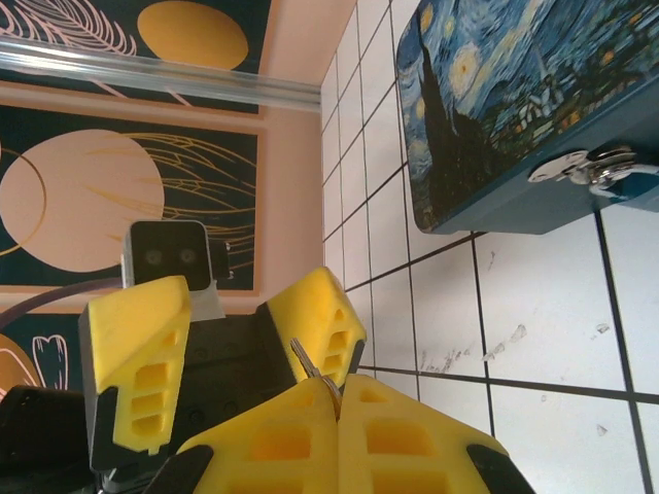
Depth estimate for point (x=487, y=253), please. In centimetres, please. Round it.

28

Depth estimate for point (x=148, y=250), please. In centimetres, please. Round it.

22

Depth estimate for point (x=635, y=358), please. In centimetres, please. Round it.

18

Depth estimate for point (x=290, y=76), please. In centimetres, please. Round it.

79

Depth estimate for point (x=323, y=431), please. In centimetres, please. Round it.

7

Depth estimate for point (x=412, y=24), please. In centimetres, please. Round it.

23

